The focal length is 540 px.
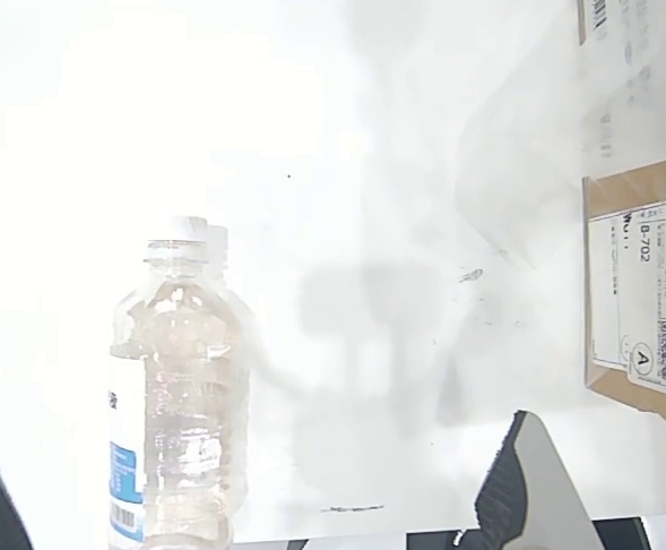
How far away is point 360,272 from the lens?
304 millimetres

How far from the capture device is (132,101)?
293 millimetres

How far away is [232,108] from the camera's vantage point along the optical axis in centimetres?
29.8

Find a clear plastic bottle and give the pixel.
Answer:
[175, 377]

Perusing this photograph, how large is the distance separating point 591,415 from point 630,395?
0.04 meters

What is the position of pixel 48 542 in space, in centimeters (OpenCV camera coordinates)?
(-17.2, 16.0, 28.3)

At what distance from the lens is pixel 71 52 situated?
290mm

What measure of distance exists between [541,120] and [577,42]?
0.133 ft

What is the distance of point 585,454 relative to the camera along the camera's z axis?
12.43 inches

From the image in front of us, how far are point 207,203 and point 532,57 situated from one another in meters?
0.18

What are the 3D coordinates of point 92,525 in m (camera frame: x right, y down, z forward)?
(-0.143, 0.147, 0.286)

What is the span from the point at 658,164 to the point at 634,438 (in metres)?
0.15

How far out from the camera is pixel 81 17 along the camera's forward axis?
0.29m

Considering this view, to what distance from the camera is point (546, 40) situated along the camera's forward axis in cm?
31.4

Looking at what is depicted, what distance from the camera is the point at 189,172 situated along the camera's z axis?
295mm
